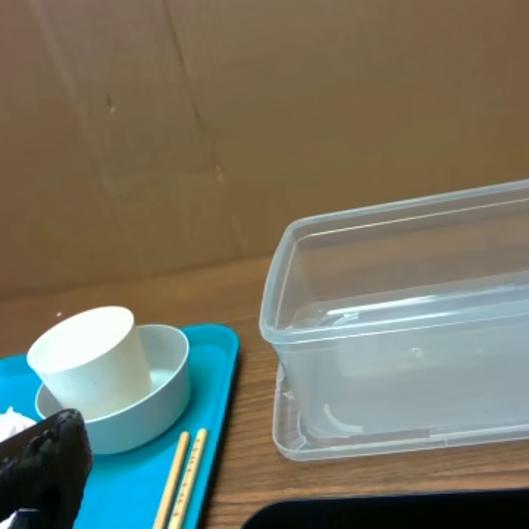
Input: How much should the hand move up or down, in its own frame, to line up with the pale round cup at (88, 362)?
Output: down by 0.120 m
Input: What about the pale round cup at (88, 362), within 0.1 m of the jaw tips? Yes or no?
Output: no
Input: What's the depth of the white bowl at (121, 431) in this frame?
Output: approximately 0.336 m
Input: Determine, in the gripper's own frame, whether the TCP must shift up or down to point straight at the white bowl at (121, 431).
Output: down
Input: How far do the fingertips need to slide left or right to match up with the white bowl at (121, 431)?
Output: left by 0.138 m
